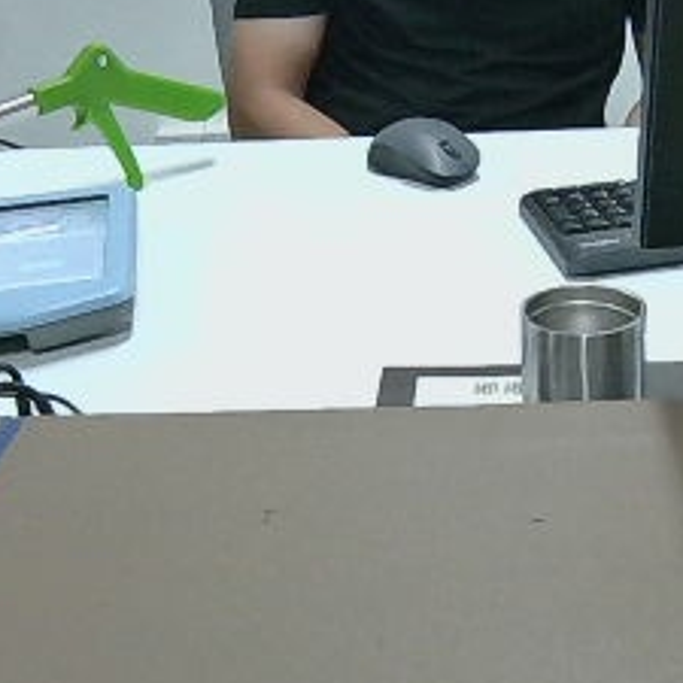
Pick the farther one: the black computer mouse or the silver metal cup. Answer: black computer mouse
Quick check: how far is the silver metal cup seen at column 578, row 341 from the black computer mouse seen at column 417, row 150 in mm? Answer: 561
